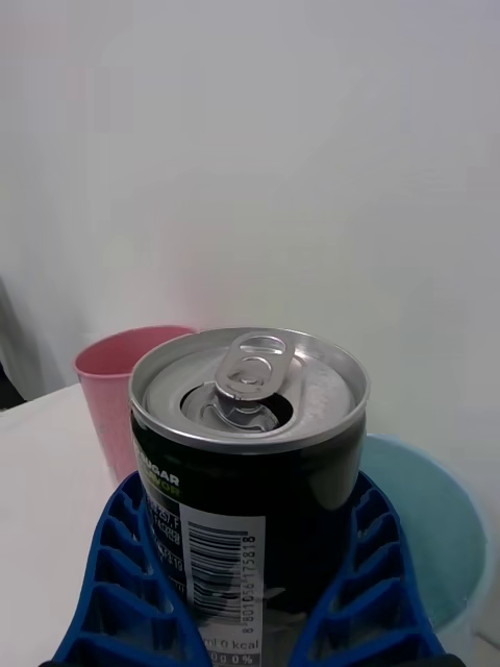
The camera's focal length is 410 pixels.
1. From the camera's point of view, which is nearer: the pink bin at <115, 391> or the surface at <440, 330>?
the surface at <440, 330>
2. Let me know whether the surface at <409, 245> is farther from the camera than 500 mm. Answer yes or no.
no
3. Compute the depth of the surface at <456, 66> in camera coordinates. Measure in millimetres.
250 mm
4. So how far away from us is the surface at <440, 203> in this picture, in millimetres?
283 mm
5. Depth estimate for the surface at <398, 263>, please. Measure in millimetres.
322 mm
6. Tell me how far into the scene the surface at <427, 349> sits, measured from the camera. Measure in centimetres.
33 cm
